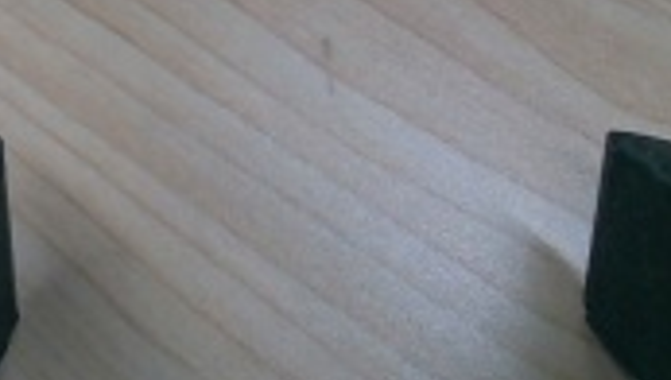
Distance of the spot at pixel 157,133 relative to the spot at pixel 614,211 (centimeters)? About 6 cm.
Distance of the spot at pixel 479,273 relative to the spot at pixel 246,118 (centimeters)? About 4 cm.
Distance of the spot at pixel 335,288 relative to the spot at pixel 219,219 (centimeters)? About 2 cm.
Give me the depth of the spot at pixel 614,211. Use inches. Around 4 in.
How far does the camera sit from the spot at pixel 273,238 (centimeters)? It's about 12 cm away.
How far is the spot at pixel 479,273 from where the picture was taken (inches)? Roughly 5 in.
